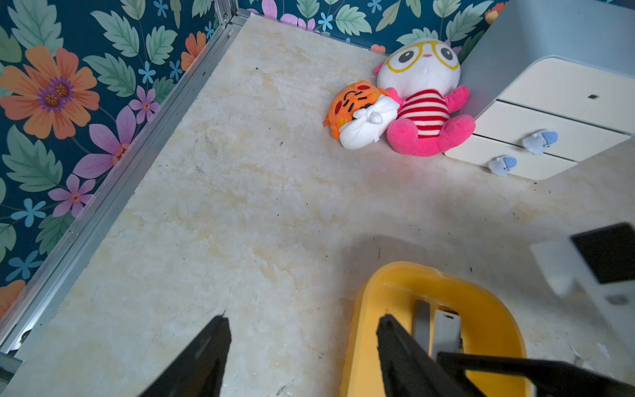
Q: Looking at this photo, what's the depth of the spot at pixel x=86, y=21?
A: It's about 11.0 inches away.
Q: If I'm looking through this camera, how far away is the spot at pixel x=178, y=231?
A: Maybe 11.6 inches.
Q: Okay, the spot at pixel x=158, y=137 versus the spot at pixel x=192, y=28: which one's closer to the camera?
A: The spot at pixel x=158, y=137 is closest.
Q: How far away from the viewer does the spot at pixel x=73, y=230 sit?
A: Maybe 12.7 inches.
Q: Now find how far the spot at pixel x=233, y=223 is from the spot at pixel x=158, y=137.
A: roughly 8.0 inches
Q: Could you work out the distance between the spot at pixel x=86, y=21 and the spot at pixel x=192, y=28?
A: It comes to 7.6 inches.
